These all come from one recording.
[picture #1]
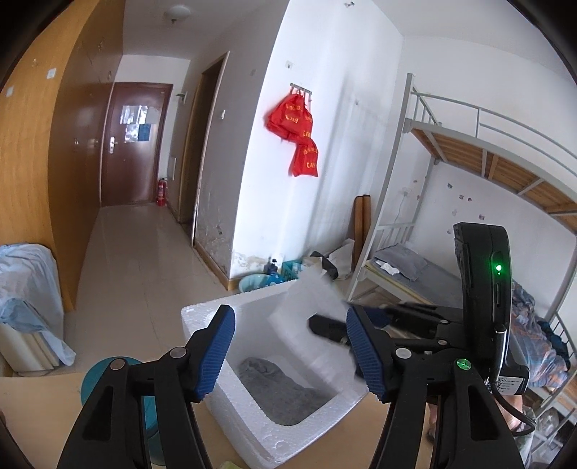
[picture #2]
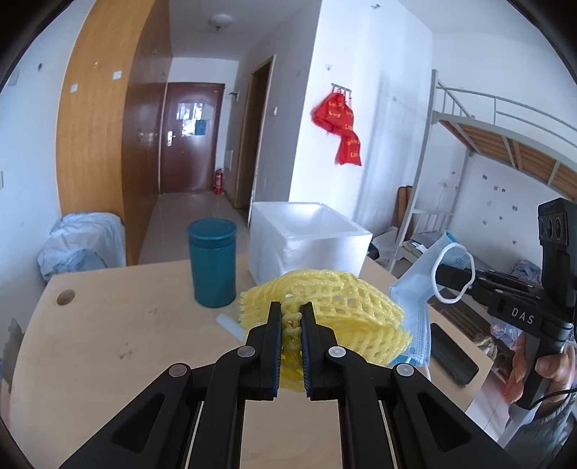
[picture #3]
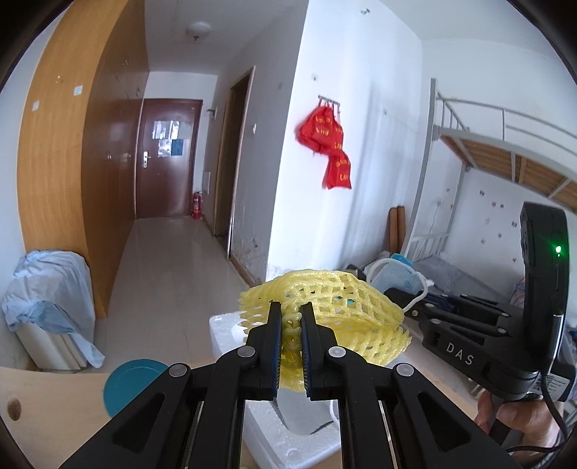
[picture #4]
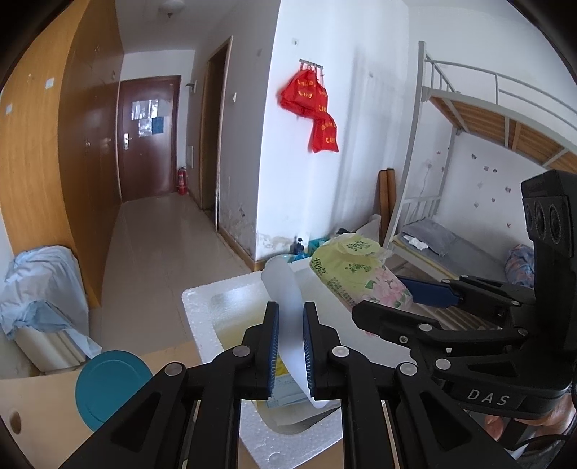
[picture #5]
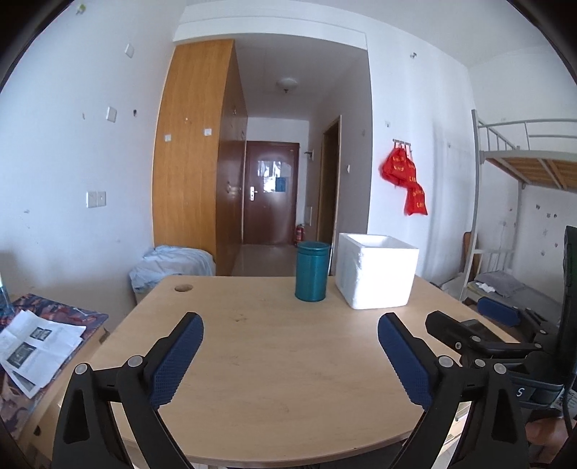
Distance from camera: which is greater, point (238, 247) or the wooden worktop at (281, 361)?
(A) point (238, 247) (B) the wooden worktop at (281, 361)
A
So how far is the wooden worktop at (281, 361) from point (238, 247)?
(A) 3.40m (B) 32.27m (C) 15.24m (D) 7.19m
A
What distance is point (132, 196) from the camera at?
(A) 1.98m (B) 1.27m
B
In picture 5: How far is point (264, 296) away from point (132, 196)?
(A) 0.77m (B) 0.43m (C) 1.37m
C
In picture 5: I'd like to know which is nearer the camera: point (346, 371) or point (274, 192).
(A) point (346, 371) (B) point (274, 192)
A
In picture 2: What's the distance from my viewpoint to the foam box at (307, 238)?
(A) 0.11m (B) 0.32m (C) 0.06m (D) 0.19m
B
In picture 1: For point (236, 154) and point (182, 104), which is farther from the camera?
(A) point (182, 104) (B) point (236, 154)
A
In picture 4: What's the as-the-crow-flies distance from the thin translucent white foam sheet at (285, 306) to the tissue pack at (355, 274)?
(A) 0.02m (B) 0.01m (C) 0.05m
C
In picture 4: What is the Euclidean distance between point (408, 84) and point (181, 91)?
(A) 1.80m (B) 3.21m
B
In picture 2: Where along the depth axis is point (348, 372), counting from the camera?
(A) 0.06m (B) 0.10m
A
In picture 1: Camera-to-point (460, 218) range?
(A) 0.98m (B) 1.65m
B
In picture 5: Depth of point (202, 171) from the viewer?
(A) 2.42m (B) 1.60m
B
